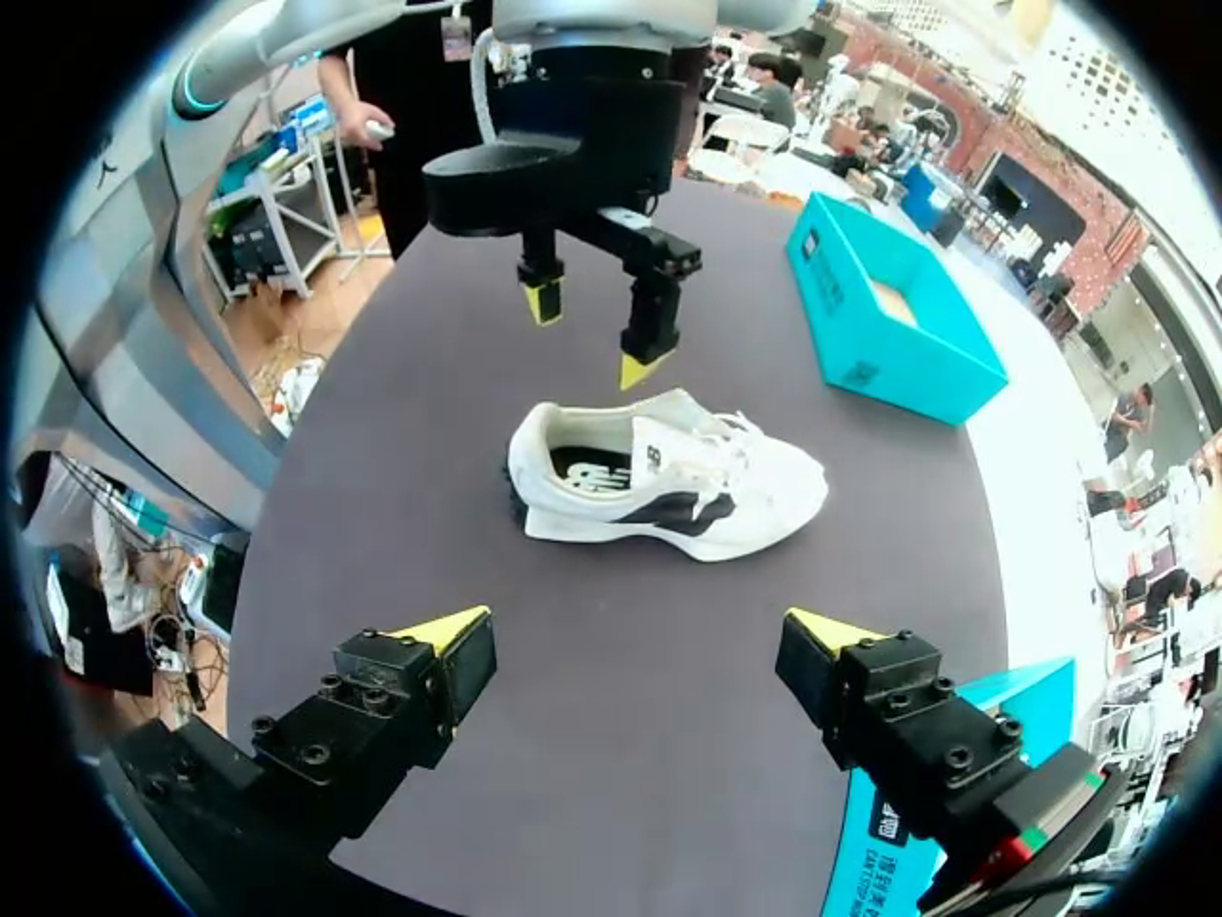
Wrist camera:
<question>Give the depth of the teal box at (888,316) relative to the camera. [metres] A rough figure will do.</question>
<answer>0.37 m</answer>
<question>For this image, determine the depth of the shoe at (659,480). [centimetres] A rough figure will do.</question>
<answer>28 cm</answer>
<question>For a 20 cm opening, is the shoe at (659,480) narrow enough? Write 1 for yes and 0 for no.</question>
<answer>1</answer>
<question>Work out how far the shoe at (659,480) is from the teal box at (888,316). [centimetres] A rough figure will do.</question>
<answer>34 cm</answer>
